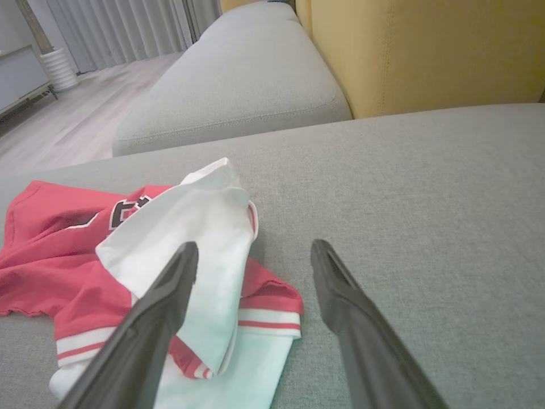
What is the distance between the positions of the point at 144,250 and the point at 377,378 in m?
0.158

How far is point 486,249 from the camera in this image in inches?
8.39

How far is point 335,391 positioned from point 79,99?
10.260ft

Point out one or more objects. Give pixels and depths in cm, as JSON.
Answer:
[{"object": "yellow backrest", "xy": [443, 51], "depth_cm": 47.0}, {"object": "cloth", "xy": [50, 267], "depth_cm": 22.9}]

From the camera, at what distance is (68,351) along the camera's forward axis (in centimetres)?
16.2

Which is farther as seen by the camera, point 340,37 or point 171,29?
point 171,29

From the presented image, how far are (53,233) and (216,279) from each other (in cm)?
18.5

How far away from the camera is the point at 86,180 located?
0.399 metres

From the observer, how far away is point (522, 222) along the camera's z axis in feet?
0.750

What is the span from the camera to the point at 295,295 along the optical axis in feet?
0.637

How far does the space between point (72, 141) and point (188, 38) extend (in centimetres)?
230.4

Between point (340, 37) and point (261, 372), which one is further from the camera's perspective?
point (340, 37)

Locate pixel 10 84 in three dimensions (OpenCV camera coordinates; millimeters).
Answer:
(-2160, -1003, 2145)

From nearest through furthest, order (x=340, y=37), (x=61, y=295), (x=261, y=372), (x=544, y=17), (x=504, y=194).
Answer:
(x=261, y=372)
(x=61, y=295)
(x=504, y=194)
(x=544, y=17)
(x=340, y=37)

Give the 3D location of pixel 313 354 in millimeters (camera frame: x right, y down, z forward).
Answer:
(26, 95, 172)

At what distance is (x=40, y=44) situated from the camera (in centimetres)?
269.7

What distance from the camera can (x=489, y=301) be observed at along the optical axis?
184mm

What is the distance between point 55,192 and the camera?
0.976ft
